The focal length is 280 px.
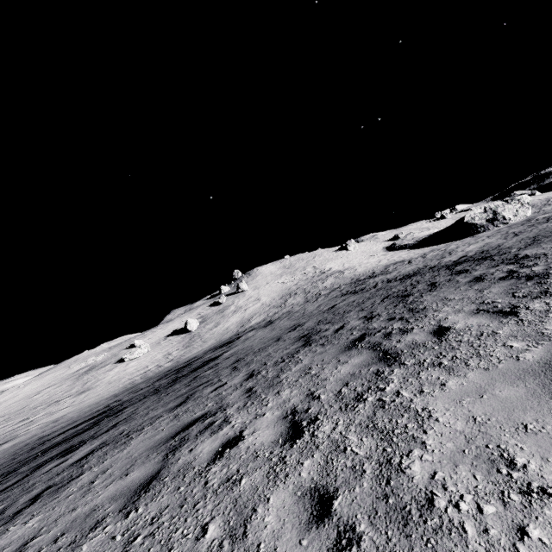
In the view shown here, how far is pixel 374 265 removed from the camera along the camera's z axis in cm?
4250

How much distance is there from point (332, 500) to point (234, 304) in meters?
52.0

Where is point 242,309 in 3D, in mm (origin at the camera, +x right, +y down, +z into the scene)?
(-5805, 5805, 48250)

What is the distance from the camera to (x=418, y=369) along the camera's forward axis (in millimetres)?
3959

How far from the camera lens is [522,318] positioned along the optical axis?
429cm

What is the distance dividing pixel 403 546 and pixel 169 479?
120 inches

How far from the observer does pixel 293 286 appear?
51.6 meters

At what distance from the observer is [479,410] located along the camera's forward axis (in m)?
2.67

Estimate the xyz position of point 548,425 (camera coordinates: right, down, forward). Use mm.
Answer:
(2178, 1198, 2209)

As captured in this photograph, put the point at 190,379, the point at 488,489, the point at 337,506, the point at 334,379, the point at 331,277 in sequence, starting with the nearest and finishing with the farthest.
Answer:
the point at 488,489 → the point at 337,506 → the point at 334,379 → the point at 190,379 → the point at 331,277

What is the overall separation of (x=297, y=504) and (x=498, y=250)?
13.3m

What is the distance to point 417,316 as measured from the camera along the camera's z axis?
657cm

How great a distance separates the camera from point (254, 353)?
38.4ft

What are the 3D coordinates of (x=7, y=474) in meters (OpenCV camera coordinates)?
(-8.07, 5.97, 8.29)

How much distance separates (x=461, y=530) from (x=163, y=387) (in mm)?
14108

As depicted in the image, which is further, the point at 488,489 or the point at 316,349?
the point at 316,349

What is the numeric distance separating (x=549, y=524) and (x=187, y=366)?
20.5 metres

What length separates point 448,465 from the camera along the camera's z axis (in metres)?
2.19

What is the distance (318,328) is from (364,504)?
9.00m

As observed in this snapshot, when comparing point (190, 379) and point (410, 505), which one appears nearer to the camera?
point (410, 505)

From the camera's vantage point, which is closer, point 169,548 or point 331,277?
point 169,548

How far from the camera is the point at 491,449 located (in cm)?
218

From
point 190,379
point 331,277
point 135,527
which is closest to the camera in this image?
point 135,527
